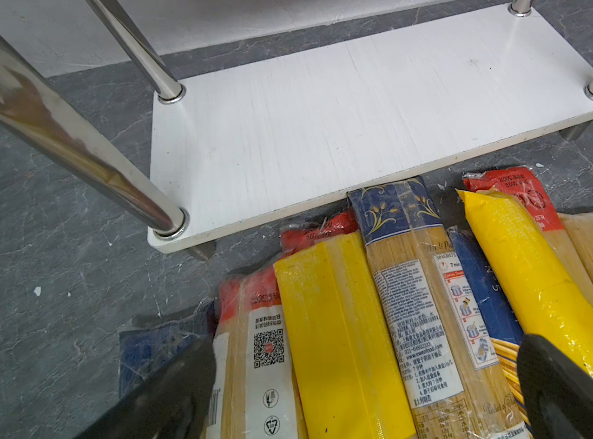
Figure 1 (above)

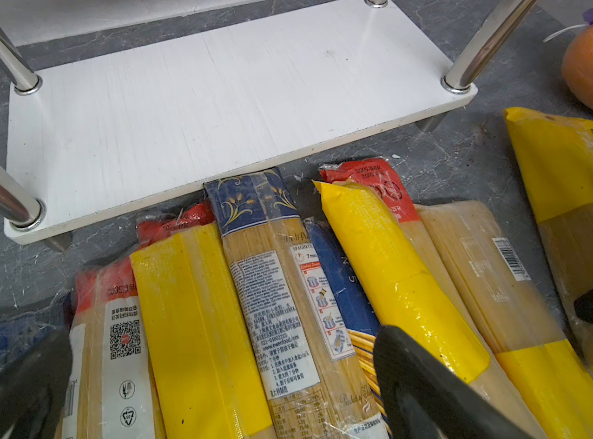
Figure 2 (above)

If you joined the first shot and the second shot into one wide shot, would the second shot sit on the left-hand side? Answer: No.
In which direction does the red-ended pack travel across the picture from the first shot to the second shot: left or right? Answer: Left.
